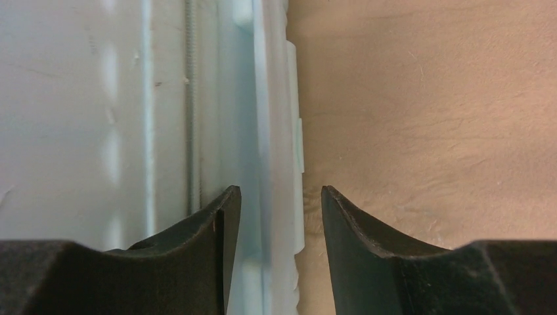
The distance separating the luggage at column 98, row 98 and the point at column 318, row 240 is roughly 19 centimeters.
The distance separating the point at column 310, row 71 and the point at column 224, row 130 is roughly 13 centimeters.
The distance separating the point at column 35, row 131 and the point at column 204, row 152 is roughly 6 centimeters.
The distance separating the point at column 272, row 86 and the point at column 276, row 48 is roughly 2 centimeters.
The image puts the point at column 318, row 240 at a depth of 23 centimeters.
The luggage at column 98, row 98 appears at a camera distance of 9 centimeters.
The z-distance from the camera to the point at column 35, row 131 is 8 centimeters.
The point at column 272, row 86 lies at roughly 14 centimeters from the camera.
